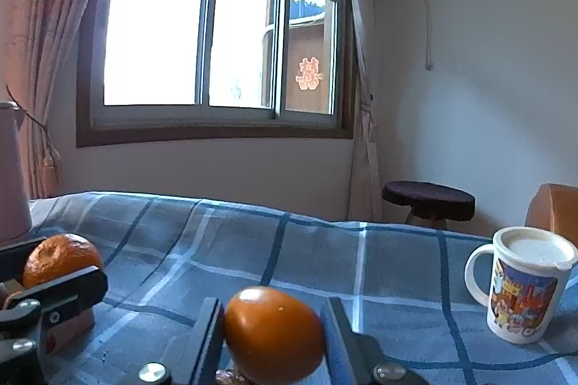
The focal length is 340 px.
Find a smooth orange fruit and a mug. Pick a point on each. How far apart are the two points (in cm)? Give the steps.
Smooth orange fruit: pixel (273, 336), depth ≈ 10.3 cm
Mug: pixel (522, 290), depth ≈ 24.2 cm
Gap in the image plane ≈ 23.0 cm
Depth gap = 24.2 - 10.3 = 13.9 cm
Total distance = √(gap in the image plane² + depth gap²) = √(23.0² + 13.9²) = 26.9 cm
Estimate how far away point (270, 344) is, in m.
0.102
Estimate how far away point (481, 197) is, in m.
2.066
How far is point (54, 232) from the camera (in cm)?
46.0
